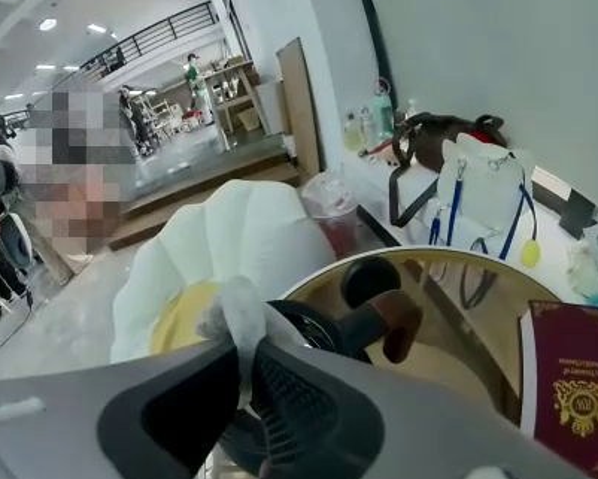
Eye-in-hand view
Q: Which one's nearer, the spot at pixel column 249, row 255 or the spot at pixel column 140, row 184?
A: the spot at pixel column 249, row 255
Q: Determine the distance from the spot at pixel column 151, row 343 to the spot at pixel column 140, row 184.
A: It's about 224.5 cm.
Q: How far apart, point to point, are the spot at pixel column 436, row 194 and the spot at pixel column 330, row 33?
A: Approximately 80.2 cm.
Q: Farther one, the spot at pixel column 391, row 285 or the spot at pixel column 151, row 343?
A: I think the spot at pixel column 151, row 343.
